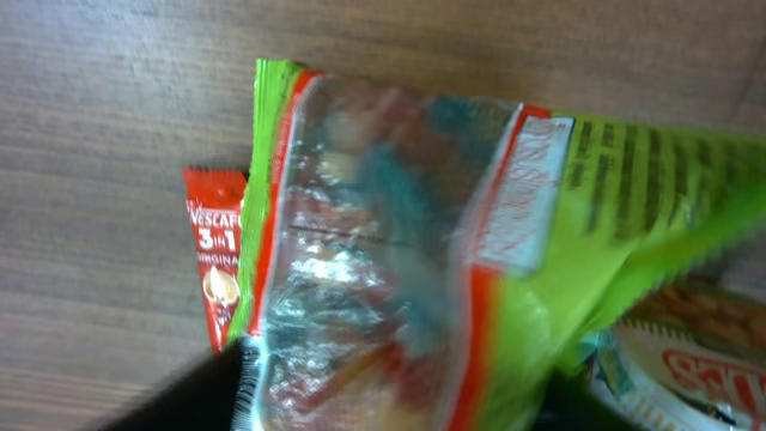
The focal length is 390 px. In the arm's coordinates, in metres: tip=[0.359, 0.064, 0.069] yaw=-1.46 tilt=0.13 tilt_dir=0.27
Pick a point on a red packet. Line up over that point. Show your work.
Red packet: at (213, 186)
Going straight down, the gripper lands at: (383, 240)
Offset right in the picture: about -0.071 m
Offset up in the picture: about 0.025 m
Picture right, in the arm's axes = (cos(yaw), sin(yaw)) = (cos(-1.46), sin(-1.46)) = (0.111, -0.994)
Picture up, in the arm's axes = (-sin(yaw), cos(yaw)) = (0.994, 0.111)
Move = offset right * picture right + offset up * picture up = -0.071 * (0.111, -0.994) + 0.025 * (0.994, 0.111) = (0.017, 0.073) m
New position = tip + move = (0.359, 0.064) + (0.017, 0.073) = (0.376, 0.137) m
Distance to move = sqrt(0.017^2 + 0.073^2) = 0.075 m
Lined up before the move (within 0.02 m)? 0.075 >= 0.02, so no
